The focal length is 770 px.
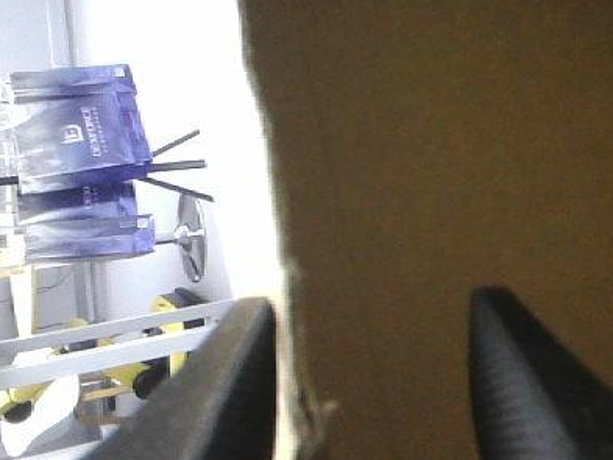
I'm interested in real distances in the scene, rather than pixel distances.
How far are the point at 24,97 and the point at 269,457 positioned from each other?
2.214 meters

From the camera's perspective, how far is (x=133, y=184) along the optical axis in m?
2.314

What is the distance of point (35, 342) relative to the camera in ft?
7.658

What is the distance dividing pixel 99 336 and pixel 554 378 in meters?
2.488

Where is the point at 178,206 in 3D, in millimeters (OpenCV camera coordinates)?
(-533, -101, 3287)

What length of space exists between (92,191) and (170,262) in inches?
47.46

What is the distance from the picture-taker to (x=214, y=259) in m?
3.015

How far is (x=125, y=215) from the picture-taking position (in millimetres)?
2245

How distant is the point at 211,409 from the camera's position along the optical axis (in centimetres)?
8.8

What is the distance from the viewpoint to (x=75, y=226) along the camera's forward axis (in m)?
2.210

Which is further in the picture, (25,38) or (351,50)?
(25,38)

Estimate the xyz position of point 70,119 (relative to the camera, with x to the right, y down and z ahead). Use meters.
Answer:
(-0.651, -0.311, 2.182)

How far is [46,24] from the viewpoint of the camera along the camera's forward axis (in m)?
4.659

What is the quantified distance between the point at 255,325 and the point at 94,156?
2.151m

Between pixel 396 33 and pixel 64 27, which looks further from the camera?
pixel 64 27

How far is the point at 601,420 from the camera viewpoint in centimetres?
8.0

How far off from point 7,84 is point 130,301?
6.836 feet

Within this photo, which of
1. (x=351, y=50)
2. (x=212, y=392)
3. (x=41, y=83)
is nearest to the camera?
(x=212, y=392)

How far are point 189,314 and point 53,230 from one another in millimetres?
698

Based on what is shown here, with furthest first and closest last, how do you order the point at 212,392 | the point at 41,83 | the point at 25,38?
the point at 25,38, the point at 41,83, the point at 212,392

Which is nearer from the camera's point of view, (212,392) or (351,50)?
(212,392)

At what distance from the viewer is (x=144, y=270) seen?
3.816 metres

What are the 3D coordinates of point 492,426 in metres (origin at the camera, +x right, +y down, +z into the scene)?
(0.025, 0.027, 0.108)
